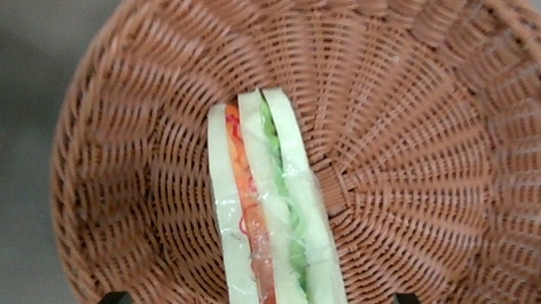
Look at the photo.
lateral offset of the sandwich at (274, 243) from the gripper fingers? Right: 0.1cm
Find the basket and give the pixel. (445, 164)
